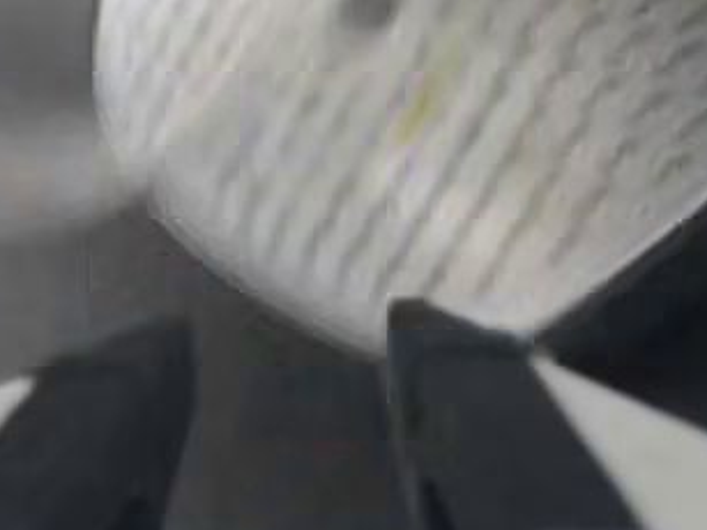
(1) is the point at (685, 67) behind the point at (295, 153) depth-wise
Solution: no
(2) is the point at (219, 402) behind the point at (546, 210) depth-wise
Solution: yes
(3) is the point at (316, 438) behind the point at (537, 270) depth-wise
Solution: yes
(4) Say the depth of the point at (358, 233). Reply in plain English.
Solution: About 259 millimetres from the camera.
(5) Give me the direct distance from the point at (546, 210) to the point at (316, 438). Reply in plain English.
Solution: It's about 73 millimetres.
